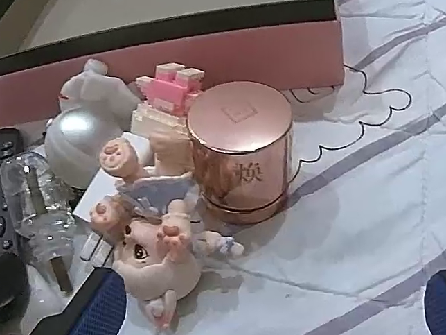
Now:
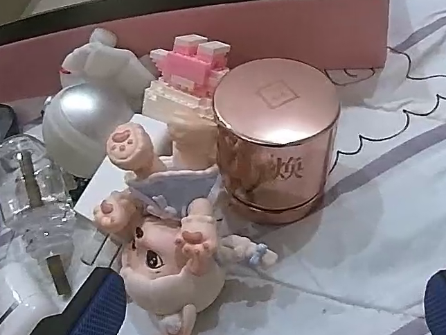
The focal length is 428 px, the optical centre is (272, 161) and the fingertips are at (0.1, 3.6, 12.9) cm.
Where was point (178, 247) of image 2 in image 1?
[159, 239]
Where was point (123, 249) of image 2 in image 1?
[115, 247]
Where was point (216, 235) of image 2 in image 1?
[191, 230]
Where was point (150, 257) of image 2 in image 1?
[137, 250]
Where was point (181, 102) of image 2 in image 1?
[162, 122]
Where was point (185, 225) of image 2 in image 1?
[164, 221]
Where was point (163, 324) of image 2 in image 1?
[149, 309]
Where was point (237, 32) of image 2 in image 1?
[211, 59]
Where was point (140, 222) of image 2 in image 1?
[129, 221]
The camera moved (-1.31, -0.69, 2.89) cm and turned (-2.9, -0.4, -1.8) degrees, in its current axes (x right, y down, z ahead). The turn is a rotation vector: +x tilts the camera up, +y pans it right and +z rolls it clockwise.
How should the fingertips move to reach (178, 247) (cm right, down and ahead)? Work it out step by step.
In image 1: (159, 239)
Lens distortion: small
With the camera's turn undone = (159, 239) rotated by (2.9, 0.4, 1.8) degrees = (161, 213)
Disparity in y = 213 - 247 = -34 px
Pixels from centre = 213 - 161 = 52 px
Depth = (focal length * move down - pixels from centre * move ahead) / disparity = (428 * (-0.69) - 52 * 2.89) / (-34) = (-295.32 - 150.28) / (-34) = -445.6 / (-34) = 13.1 cm
Right of the camera = (x - centre x) * depth / focal length = (178 - 272) * 13.1 / 428 = -2.9 cm
Down from the camera = (y - centre y) * depth / focal length = (247 - 161) * 13.1 / 428 = 2.6 cm
From the fingertips = (right, down, depth) - fingertips = (-2.9, 2.6, 13.1) - (0.1, 3.6, 12.9) = (-3.0, -1.0, 0.2) cm
Between the fingers? maybe
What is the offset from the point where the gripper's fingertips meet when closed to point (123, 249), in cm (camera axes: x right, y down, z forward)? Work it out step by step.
In image 1: (115, 247)
Lens distortion: large, but it has little effect on this depth
With the camera's turn undone = (115, 247) rotated by (2.9, 0.4, 1.8) degrees = (117, 220)
Disparity in y = 220 - 249 = -29 px
Pixels from centre = 220 - 161 = 59 px
Depth = (focal length * move down - pixels from centre * move ahead) / disparity = (428 * (-0.69) - 59 * 2.89) / (-29) = (-295.32 - 170.51) / (-29) = -465.83 / (-29) = 16.1 cm
Right of the camera ~ -6.0 cm
Down from the camera ~ 3.5 cm
From the fingertips = (right, down, depth) - fingertips = (-6.0, 3.5, 16.1) - (0.1, 3.6, 12.9) = (-6.1, -0.1, 3.2) cm
Between the fingers? no
